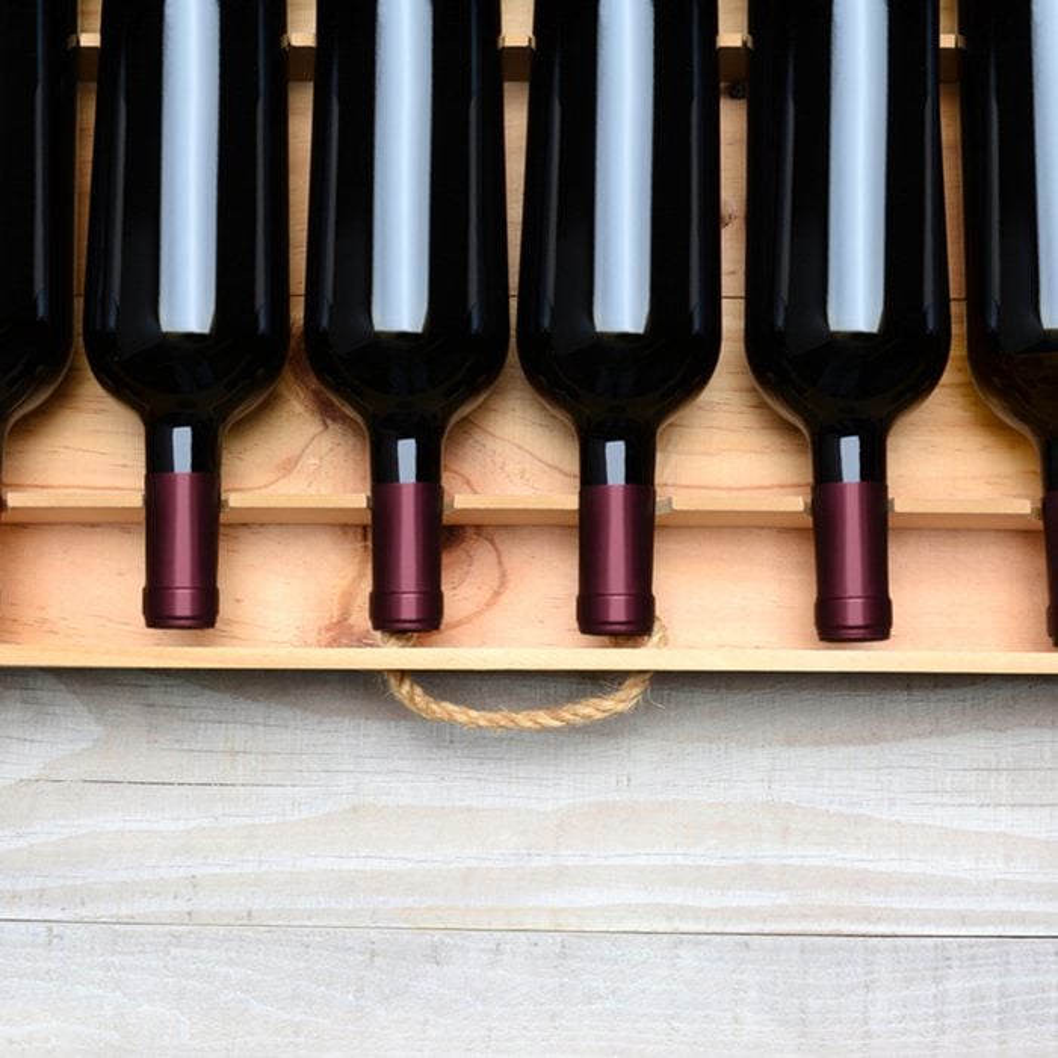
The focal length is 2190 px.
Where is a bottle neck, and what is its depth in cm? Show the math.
Position in the image: (182, 523)
Endpoints: (180, 627), (183, 420)
Span in the image = √((183 − 180)² + (627 − 420)²) = 207 px
Real span ≈ 7.9 cm
Distance from the camera = focal length × real span ÷ span in the image = 2190 × 7.9 ÷ 207 = 83.6 cm
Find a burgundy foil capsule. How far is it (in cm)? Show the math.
Position in the image: (851, 561)
Endpoints: (850, 482), (854, 641)
Span in the image = √((854 − 850)² + (641 − 482)²) = 159 px
Real span ≈ 6.0 cm
Distance from the camera = focal length × real span ÷ span in the image = 2190 × 6.0 ÷ 159 = 82.6 cm
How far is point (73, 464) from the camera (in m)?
0.885
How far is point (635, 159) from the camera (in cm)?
83.7
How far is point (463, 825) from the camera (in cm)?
88.9
